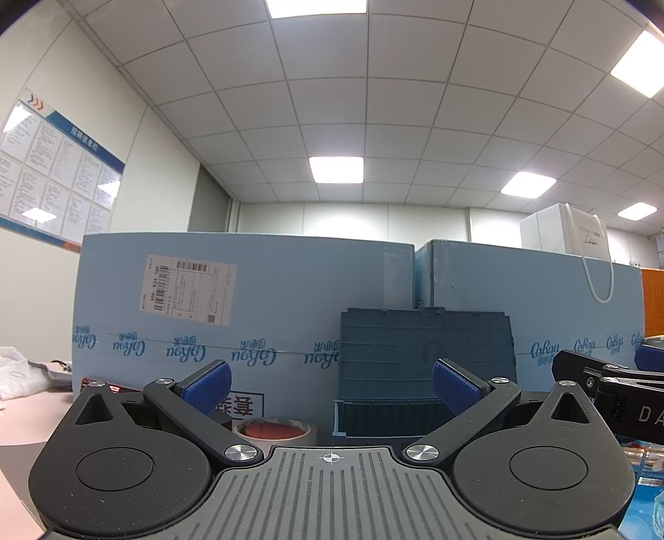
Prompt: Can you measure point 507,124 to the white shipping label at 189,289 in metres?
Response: About 2.89 meters.

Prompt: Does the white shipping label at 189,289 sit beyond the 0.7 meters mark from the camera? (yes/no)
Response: No.

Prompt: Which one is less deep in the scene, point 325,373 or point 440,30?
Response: Point 325,373.

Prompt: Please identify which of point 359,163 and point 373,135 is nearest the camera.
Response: Point 373,135.

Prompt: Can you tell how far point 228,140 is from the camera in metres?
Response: About 2.77 meters.

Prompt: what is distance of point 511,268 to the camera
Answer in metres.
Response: About 0.35 meters.

